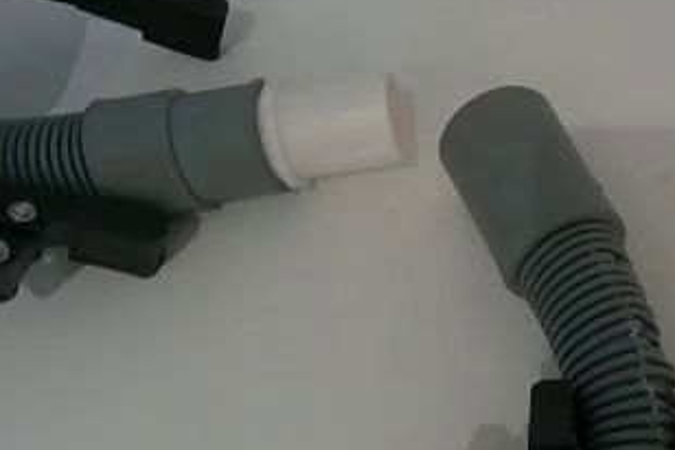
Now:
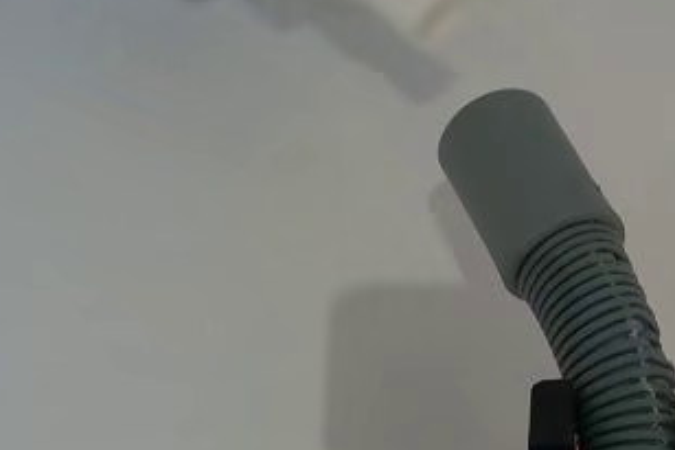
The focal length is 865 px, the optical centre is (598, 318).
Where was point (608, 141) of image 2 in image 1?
[552, 5]
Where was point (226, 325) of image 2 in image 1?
[129, 424]
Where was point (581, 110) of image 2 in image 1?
out of view
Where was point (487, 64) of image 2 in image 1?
out of view
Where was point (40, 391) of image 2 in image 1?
out of view
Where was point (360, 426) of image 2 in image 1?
out of view
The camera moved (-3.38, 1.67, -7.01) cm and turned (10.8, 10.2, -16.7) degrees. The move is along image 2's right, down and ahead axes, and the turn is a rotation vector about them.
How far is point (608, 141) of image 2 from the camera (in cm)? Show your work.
In image 1: (552, 5)
Lens distortion: small
With the camera's turn undone = (552, 5) rotated by (-10.8, -10.2, 16.7) degrees = (469, 152)
Disparity in x = 469 - 608 = -139 px
Pixels from centre = 469 - 598 = -129 px
Depth = (focal length · move right - pixels from centre · move ahead) / disparity = (865 · (-3.38) - (-129) · (-7.01)) / (-139) = (-2923.7 - 904.29) / (-139) = -3827.99 / (-139) = 27.5 cm
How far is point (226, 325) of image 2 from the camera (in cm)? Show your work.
In image 1: (129, 424)
Lens distortion: small
With the camera's turn undone = (129, 424) rotated by (-10.8, -10.2, 16.7) degrees = (-149, 429)
Disparity in x = -149 - 226 = -375 px
Pixels from centre = -149 - 598 = -747 px
Depth = (focal length · move right - pixels from centre · move ahead) / disparity = (865 · (-3.38) - (-747) · (-7.01)) / (-375) = (-2923.7 - 5236.47) / (-375) = -8160.17 / (-375) = 21.8 cm
